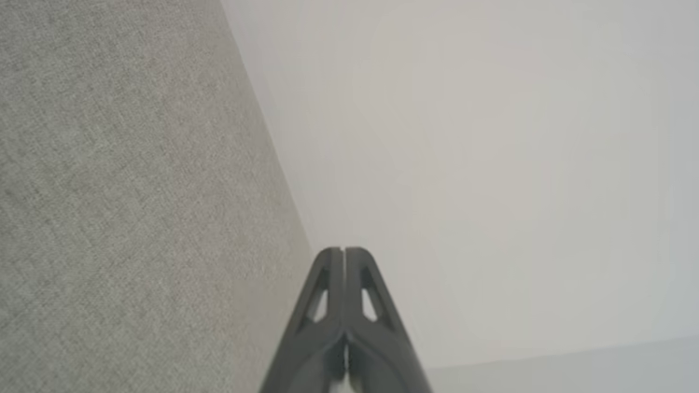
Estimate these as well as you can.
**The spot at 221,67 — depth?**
I'd estimate 36.3 centimetres.

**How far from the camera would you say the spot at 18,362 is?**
16.0 centimetres.

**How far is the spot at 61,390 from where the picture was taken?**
It's roughly 17.3 centimetres from the lens.

